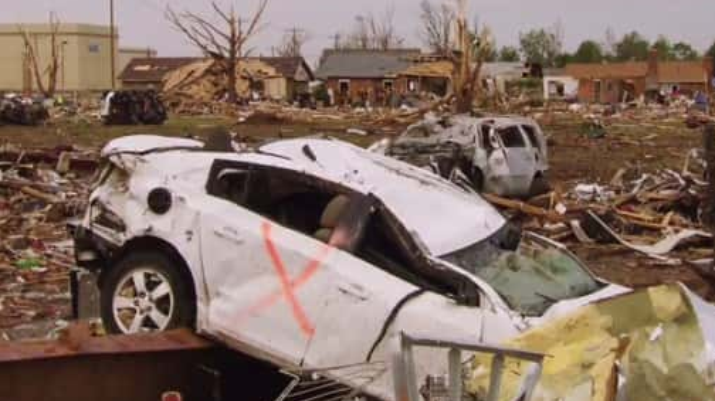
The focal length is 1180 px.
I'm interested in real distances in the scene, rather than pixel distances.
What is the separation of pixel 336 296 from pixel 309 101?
5906cm

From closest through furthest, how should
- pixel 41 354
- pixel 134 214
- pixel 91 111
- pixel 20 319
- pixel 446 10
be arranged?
pixel 41 354
pixel 134 214
pixel 20 319
pixel 446 10
pixel 91 111

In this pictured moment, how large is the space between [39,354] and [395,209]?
7.82 feet

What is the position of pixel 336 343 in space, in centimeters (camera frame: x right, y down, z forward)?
(-12, 84, 698)

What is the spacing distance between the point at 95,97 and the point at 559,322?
69.4 metres

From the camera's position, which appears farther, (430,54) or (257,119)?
(430,54)

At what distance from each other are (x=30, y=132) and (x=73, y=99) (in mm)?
24679

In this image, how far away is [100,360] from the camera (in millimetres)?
6739

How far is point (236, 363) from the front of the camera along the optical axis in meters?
7.58

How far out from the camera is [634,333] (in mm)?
6009

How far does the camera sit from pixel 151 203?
7.95 metres

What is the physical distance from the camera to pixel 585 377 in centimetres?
571

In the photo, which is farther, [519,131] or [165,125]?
[165,125]

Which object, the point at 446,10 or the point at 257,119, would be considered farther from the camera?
the point at 257,119

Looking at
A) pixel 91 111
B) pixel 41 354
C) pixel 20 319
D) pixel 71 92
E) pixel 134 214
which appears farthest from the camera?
pixel 71 92

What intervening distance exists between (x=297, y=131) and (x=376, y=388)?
32.6 m

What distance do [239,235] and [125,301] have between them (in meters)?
1.01

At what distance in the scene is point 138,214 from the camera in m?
8.04

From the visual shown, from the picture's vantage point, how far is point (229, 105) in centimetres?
5409

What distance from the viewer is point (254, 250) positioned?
7.37m

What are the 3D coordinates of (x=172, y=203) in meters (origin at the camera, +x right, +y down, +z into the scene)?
(-1.22, 0.02, 7.87)

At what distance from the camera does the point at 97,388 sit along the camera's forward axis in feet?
22.1

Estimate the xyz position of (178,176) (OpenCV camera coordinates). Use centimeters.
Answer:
(-121, -16, 805)
